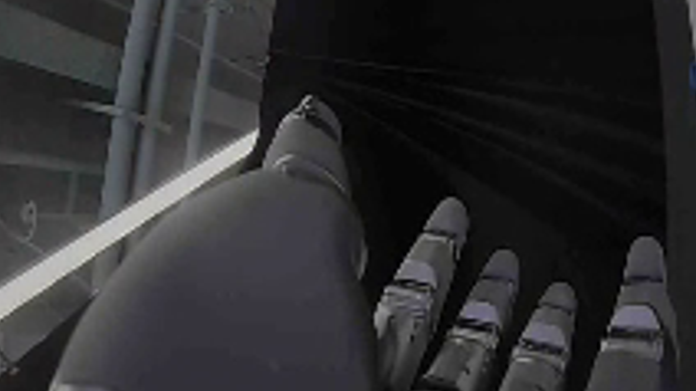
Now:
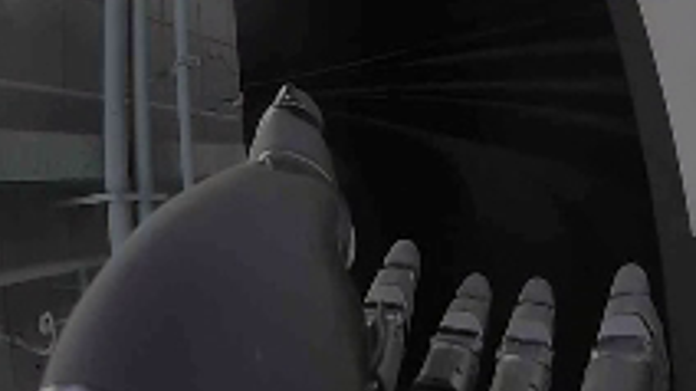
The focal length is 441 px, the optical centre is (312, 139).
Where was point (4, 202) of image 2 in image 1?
[14, 82]
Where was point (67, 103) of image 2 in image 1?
[95, 6]
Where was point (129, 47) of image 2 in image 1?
out of view
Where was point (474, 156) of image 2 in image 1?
[484, 200]
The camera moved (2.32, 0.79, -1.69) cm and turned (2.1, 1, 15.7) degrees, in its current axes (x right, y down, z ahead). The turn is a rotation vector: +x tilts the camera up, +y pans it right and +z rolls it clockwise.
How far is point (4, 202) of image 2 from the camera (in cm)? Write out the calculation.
Same point in image 1: (14, 82)
Lens distortion: too large to triangulate
Estimated depth ~ 193.6 cm
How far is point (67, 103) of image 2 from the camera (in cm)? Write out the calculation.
Same point in image 1: (95, 6)
Lens distortion: too large to triangulate
Estimated depth ~ 228.5 cm
